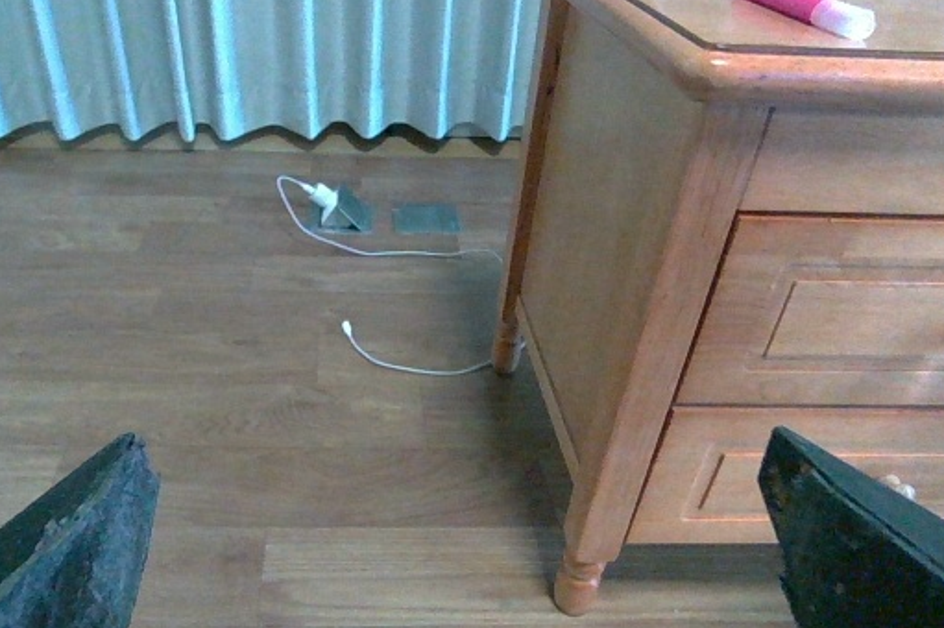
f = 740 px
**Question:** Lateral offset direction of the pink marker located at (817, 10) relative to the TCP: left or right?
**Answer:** right

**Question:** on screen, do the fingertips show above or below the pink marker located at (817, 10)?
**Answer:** below

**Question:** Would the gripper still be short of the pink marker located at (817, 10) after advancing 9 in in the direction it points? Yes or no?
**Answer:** yes

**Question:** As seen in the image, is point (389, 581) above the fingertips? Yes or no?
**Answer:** no

